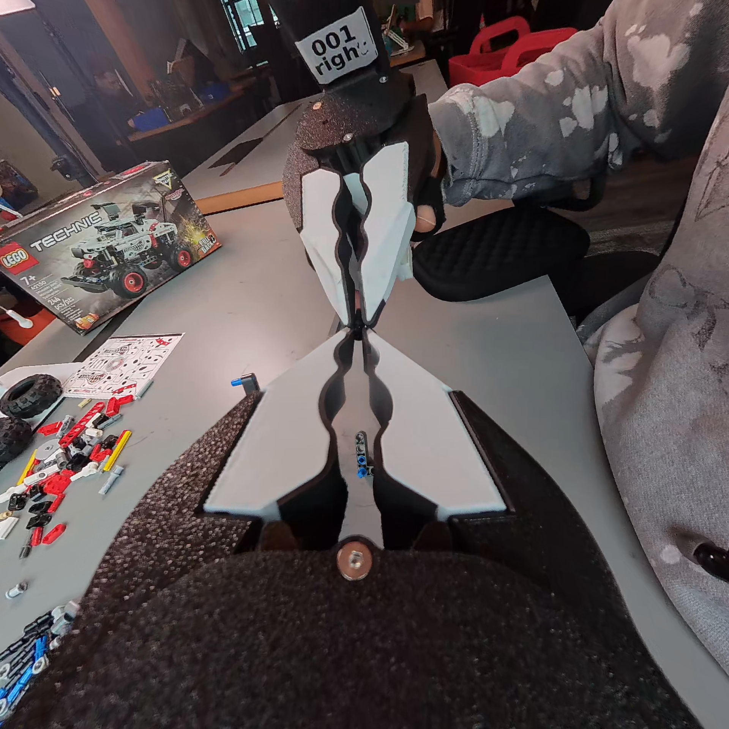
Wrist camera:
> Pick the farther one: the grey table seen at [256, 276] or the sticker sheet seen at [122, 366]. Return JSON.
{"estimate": "grey table"}
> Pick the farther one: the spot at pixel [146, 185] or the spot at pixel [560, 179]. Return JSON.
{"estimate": "spot at pixel [146, 185]"}
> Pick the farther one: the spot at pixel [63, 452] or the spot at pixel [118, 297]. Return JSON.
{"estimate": "spot at pixel [118, 297]"}
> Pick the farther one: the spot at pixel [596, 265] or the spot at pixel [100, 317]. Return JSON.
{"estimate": "spot at pixel [100, 317]"}
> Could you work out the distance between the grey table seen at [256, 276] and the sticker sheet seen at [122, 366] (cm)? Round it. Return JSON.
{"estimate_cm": 21}
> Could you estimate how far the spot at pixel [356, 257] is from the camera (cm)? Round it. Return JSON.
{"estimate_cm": 20}
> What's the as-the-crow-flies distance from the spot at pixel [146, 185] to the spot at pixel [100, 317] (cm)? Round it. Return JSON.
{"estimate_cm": 21}
